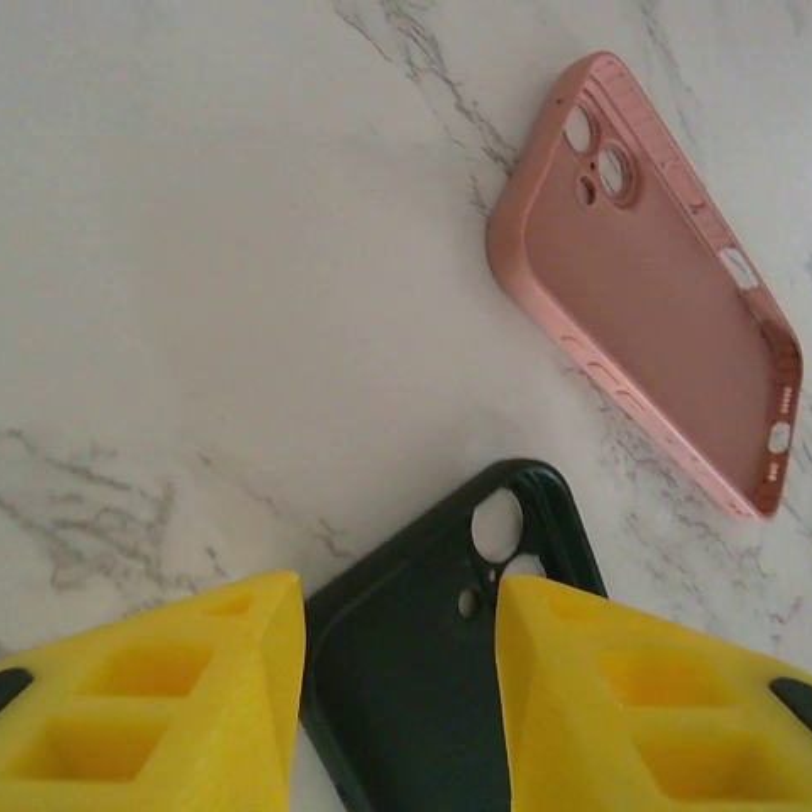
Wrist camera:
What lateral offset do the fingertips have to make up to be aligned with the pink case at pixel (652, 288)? right 7.3 centimeters
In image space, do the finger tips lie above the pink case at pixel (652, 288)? no
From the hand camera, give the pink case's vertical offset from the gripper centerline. up 0.6 centimeters
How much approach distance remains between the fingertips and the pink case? 12.0 centimeters
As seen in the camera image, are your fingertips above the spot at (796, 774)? yes
